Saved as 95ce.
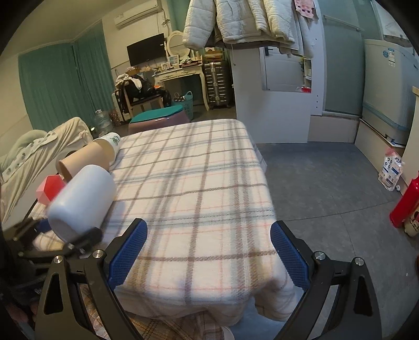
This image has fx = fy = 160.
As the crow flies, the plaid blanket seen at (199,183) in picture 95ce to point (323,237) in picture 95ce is 70.0 cm.
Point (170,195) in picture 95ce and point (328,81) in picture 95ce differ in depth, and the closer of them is point (170,195) in picture 95ce.
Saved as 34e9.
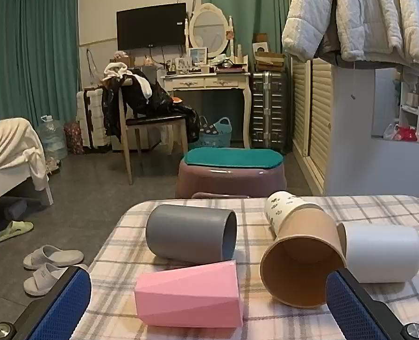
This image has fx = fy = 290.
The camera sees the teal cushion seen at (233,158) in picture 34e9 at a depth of 88.2 cm.
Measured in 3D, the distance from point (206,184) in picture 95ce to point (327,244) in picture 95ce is 69.0 cm.
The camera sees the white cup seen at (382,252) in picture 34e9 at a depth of 25.4 cm.
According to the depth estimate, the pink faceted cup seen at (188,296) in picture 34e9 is 22.6 cm from the camera.
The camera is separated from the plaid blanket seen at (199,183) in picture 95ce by 22.0 cm.
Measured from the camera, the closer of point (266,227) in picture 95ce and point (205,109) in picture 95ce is point (266,227) in picture 95ce.
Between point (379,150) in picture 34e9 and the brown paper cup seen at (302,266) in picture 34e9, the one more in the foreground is the brown paper cup seen at (302,266) in picture 34e9.
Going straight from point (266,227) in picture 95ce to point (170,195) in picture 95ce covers 12.6 cm.
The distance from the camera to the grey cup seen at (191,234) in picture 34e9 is 31.9 cm.
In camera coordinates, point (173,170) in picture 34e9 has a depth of 216.4 cm.
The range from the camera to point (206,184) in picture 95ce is 21.5 cm.
